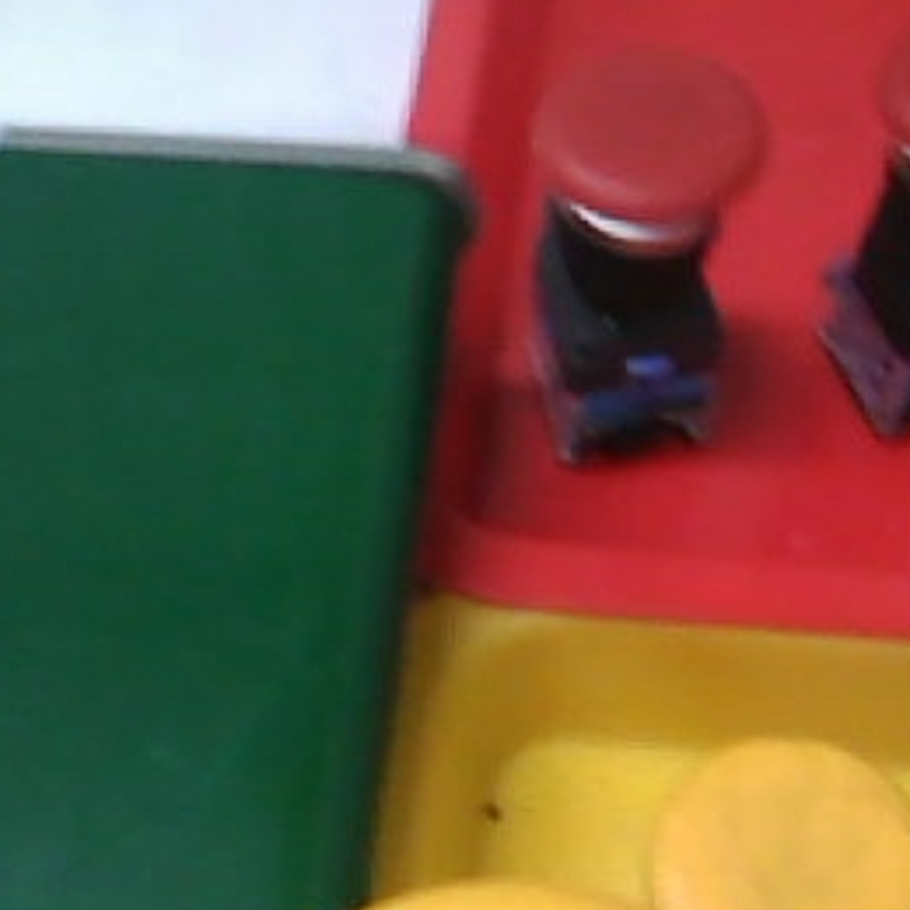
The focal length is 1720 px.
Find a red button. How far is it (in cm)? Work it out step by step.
Position in the image: (649, 138)
Opposite edges: (537, 136), (764, 136)
Apparent span = 764 - 537 = 227 px
Physical span ≈ 3.7 cm
Distance from the camera = focal length * physical span / apparent span = 1720 * 3.7 / 227 = 28.0 cm
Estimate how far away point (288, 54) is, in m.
0.402
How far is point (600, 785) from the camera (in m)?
0.309
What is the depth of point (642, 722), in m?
0.307
